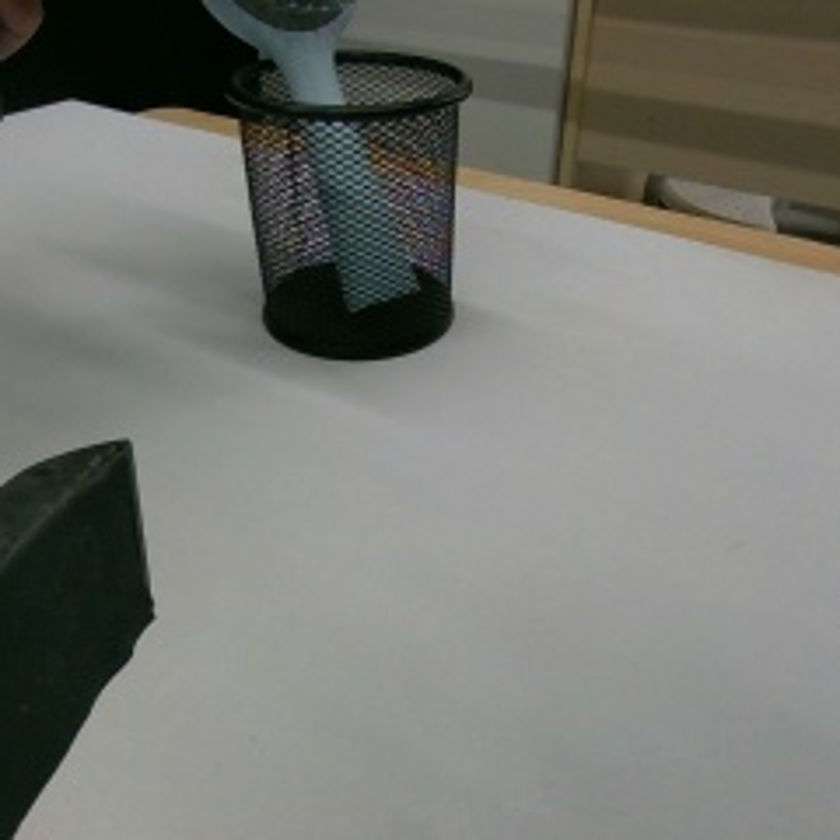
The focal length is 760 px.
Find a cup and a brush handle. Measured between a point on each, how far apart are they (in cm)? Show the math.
Cup: pixel (292, 194), depth ≈ 26.9 cm
Brush handle: pixel (365, 225), depth ≈ 27.4 cm
Offset across the image ≈ 2.7 cm
Depth offset = 27.4 − 26.9 = 0.5 cm
Distance = √(offset across the image² + depth offset²) = √(2.7² + 0.5²) = 2.7 cm
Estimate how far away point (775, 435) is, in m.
0.27
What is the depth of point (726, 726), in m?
0.17
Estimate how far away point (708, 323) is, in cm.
33.5
